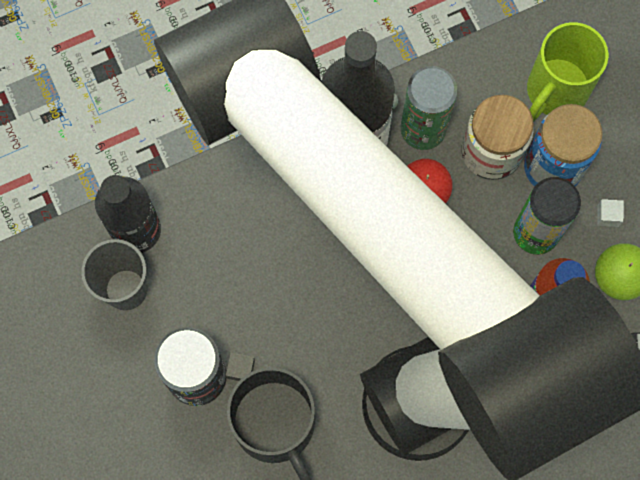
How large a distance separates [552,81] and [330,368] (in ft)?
1.301

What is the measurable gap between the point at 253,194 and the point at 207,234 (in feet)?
0.228

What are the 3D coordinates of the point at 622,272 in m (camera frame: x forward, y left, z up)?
(1.461, -0.326, -0.035)

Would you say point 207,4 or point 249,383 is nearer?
point 249,383

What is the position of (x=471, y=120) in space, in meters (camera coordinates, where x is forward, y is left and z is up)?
(1.476, -0.165, 0.130)

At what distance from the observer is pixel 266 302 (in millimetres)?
1511

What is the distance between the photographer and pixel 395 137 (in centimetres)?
155.9

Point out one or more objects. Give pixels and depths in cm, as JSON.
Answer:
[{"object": "cube", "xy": [239, 366], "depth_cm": 146.8}, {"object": "jar", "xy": [564, 145], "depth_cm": 142.5}]

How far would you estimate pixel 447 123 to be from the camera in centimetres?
149.4

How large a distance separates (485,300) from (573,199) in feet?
1.880

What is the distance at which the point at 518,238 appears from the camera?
1506 millimetres

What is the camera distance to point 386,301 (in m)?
1.512

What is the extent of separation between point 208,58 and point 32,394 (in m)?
0.603

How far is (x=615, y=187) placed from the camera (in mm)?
1544

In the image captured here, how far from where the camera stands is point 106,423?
4.850ft

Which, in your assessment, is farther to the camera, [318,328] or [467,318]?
[318,328]

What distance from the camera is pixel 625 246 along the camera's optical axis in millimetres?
1477

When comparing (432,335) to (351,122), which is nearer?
(432,335)
